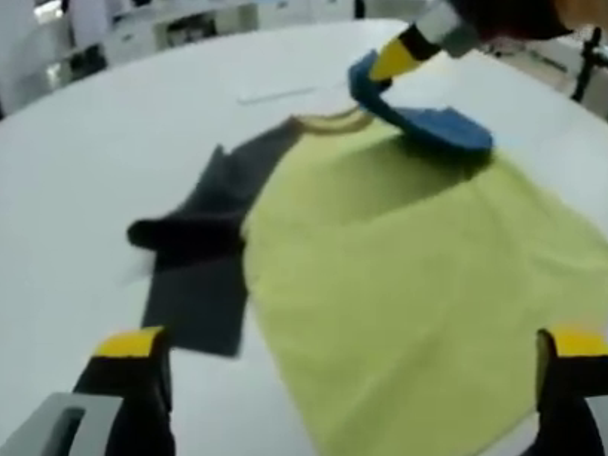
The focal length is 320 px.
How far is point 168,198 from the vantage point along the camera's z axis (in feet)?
1.110

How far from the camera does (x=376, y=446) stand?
0.525 ft

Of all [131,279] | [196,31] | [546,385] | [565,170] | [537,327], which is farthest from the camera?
[196,31]

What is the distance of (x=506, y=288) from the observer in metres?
0.225

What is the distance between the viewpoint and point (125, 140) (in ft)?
1.471

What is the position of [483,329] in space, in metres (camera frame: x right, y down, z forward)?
(0.134, 0.081, 0.205)

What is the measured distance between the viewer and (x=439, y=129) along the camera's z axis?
1.290 ft

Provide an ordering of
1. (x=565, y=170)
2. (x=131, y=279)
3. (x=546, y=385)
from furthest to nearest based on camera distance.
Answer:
1. (x=565, y=170)
2. (x=131, y=279)
3. (x=546, y=385)

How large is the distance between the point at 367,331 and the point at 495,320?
0.103 meters

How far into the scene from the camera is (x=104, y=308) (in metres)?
0.241

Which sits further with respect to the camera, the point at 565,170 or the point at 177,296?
the point at 565,170

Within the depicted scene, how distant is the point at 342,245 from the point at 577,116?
0.623m

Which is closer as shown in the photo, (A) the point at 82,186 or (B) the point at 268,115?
(A) the point at 82,186

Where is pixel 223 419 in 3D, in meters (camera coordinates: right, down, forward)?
(-0.058, 0.128, 0.180)

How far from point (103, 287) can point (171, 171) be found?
17.5cm

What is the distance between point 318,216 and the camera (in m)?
0.300

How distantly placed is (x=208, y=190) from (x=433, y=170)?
9.77 inches

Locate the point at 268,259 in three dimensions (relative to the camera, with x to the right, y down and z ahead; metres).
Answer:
(-0.031, 0.027, 0.269)

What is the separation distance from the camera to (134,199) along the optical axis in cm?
34.2

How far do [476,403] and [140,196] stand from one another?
38.8 cm

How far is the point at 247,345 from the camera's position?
0.218 m

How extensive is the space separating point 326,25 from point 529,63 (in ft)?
11.706
